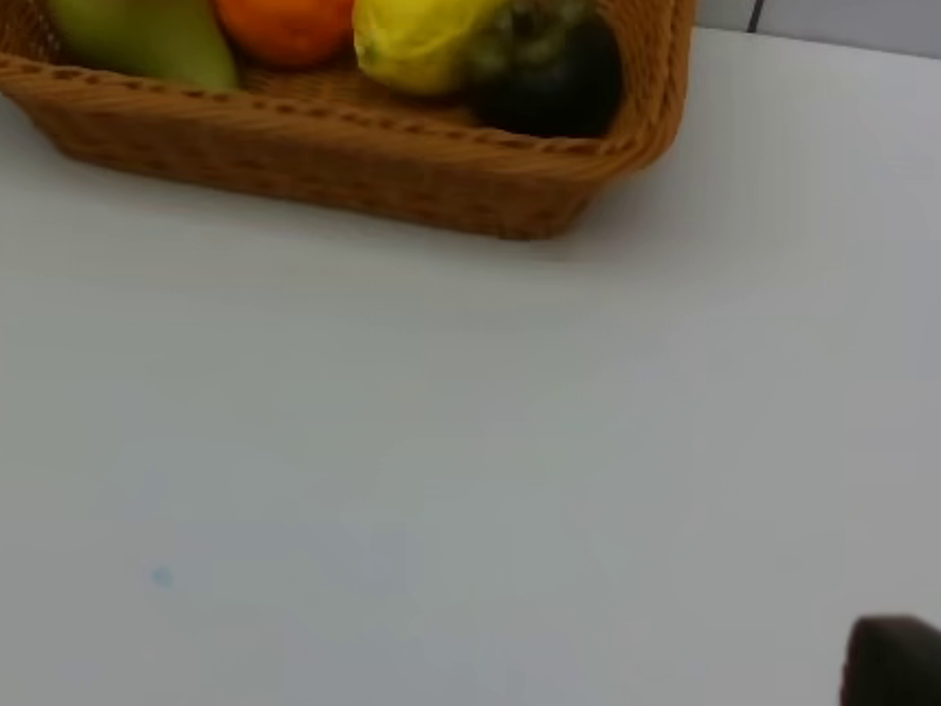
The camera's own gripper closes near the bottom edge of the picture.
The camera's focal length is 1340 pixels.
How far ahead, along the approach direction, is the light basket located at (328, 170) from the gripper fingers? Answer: That'd be 421 mm.
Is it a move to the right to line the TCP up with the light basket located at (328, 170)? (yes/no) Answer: Yes.
